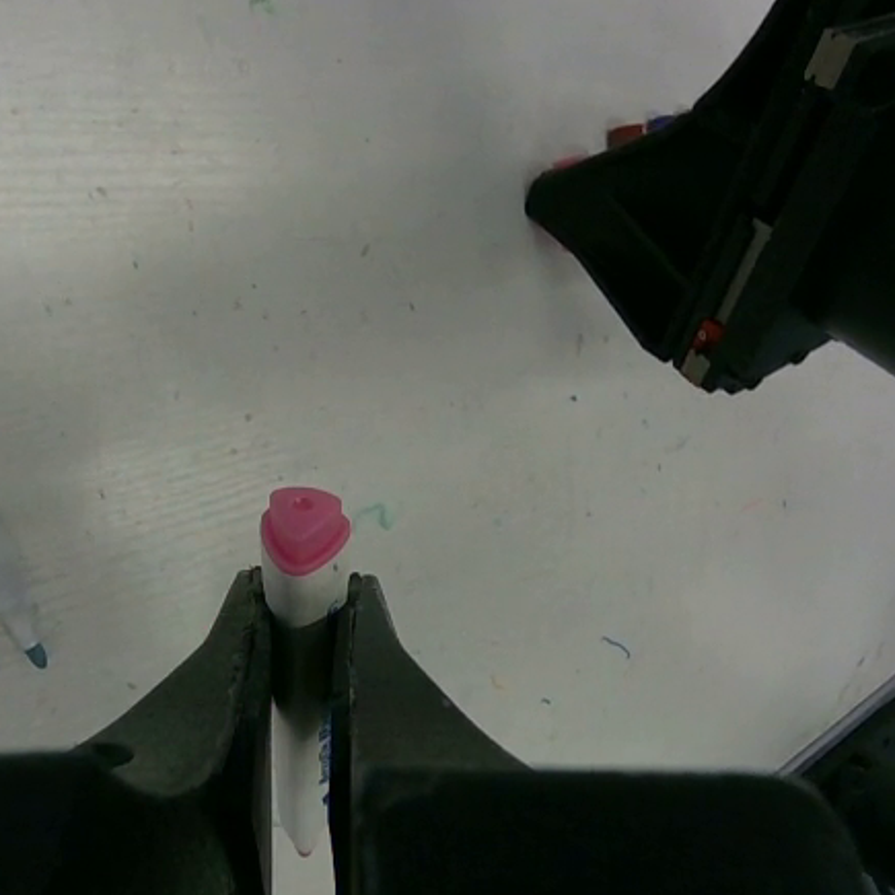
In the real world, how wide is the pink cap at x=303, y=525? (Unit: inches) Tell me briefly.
0.5 inches or so.

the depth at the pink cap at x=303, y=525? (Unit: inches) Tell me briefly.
I'd estimate 4.4 inches.

